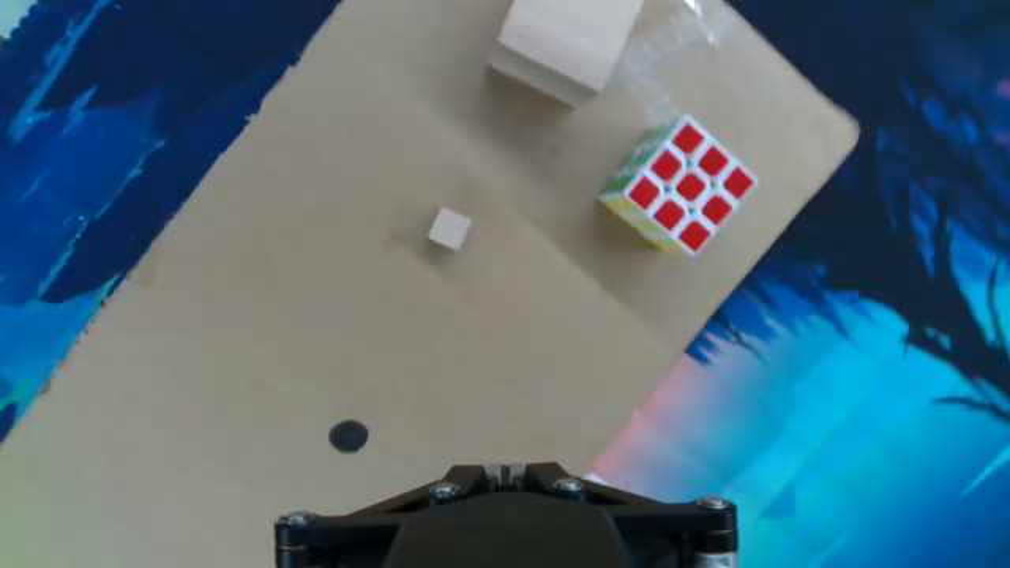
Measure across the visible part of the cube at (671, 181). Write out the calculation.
True size ~ 6.8 cm
Edges: (634, 150), (723, 225)
Apparent size = sqrt((723 - 634)**2 + (225 - 150)**2) = 116 px
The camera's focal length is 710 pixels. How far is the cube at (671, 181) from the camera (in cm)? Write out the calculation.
Depth = focal length * true size / apparent size = 710 * 6.8 / 116 = 41.6 cm
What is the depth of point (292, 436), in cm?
43.2
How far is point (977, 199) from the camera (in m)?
0.475
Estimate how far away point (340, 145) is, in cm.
41.4
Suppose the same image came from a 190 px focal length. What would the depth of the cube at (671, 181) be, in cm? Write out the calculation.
Depth = focal length * true size / apparent size = 190 * 6.8 / 116 = 11.1 cm
